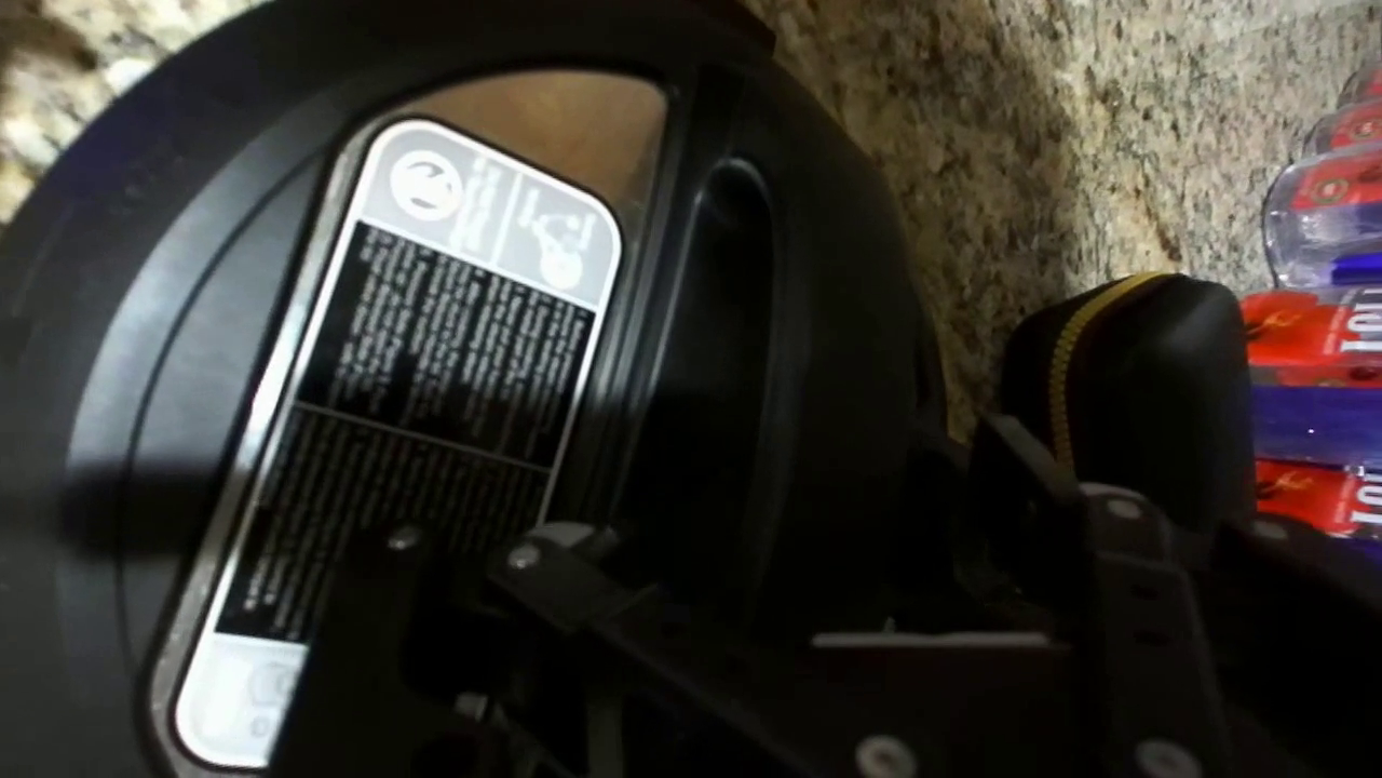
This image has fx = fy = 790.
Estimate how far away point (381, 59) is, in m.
0.12
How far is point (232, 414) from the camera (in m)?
0.11
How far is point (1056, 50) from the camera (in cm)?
30.6
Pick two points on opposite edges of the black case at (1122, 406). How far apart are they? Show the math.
True size: about 9.5 cm
Edge pixels: (999, 411), (1251, 401)
Size in pixels = sqrt((1251 - 999)^2 + (411 - 401)^2) = 252 px
